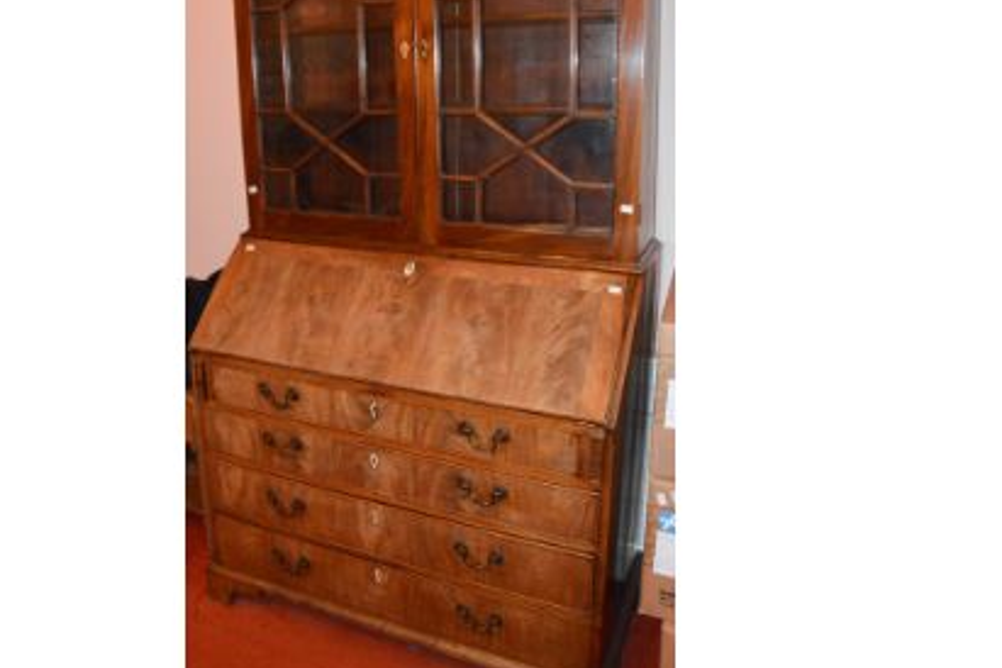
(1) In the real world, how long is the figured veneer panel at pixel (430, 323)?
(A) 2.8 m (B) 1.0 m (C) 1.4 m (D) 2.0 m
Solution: (B) 1.0 m
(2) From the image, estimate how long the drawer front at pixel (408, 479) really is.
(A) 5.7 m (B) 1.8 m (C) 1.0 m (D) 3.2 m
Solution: (C) 1.0 m
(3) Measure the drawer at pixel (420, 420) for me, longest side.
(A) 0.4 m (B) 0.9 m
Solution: (B) 0.9 m
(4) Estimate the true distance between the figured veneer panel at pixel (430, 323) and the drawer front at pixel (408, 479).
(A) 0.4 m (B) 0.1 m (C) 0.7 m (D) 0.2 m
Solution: (A) 0.4 m
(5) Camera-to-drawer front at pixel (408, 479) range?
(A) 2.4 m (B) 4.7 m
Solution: (A) 2.4 m
